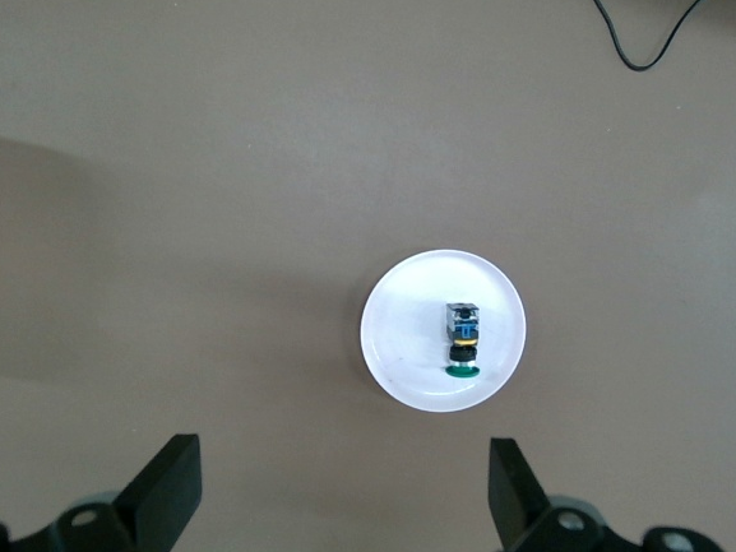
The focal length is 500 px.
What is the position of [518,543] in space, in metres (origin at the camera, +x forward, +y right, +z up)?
(0.102, 0.031, -0.056)

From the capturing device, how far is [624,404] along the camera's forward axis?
1.898 ft

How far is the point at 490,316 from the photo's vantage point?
1.825 ft

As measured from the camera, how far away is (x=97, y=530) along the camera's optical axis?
0.10 m

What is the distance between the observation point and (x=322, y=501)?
0.58m

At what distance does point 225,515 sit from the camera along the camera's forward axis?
582 millimetres

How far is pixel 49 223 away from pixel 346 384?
36.8 centimetres

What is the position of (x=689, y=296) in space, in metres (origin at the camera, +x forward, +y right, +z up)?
(0.564, 0.377, -0.024)

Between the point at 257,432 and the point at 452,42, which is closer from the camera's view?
the point at 452,42

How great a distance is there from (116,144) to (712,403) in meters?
0.75

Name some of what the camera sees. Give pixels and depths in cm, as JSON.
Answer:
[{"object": "white plate", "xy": [411, 332], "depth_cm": 55.7}]

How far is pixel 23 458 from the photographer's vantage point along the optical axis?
56.8 cm

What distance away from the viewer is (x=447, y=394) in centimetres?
56.8

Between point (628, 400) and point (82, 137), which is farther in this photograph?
point (628, 400)

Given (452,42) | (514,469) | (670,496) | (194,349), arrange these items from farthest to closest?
1. (670,496)
2. (194,349)
3. (452,42)
4. (514,469)

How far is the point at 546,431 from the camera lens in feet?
1.91

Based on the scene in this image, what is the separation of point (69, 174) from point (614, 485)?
2.362 ft

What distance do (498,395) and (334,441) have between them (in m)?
0.20
